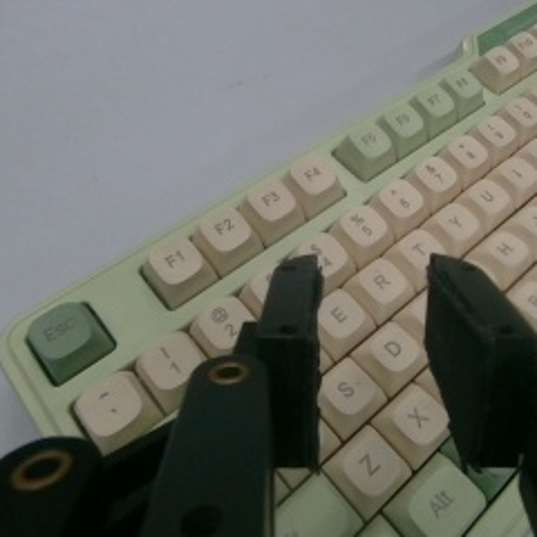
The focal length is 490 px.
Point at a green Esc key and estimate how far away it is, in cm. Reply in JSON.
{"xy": [70, 341], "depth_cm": 13.6}
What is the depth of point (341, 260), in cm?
15.9
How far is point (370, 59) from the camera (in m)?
0.281
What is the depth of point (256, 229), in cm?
16.6
